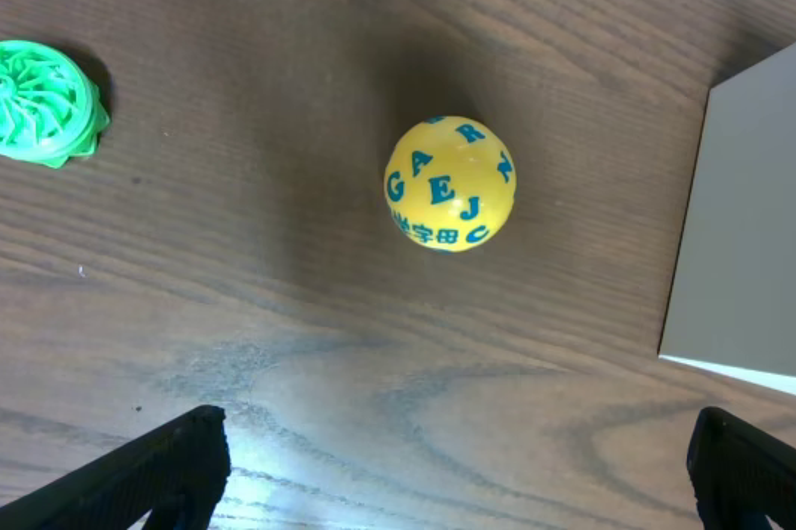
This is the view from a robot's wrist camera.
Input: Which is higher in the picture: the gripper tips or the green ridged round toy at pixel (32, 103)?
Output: The green ridged round toy at pixel (32, 103) is higher in the picture.
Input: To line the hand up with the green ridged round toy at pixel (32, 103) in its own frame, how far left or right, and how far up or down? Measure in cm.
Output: Shift 18.1cm left and 4.2cm up.
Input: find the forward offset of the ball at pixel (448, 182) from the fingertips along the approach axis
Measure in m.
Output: 0.136m from the fingertips.
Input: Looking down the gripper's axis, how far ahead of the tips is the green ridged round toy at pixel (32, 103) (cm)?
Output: Approximately 14.6cm.
